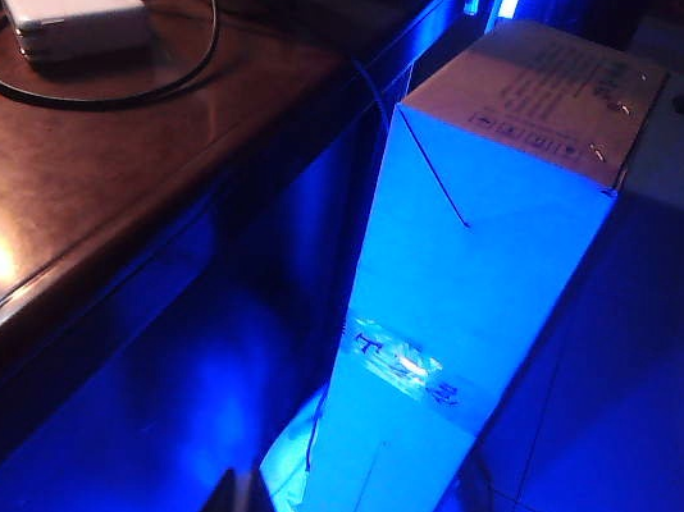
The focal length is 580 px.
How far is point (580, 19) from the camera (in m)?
0.596
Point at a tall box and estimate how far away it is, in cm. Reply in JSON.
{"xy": [510, 146], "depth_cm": 28.2}
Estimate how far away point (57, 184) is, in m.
0.281
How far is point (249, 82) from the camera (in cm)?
37.0
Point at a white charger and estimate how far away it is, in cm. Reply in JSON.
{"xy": [68, 12], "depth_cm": 35.7}
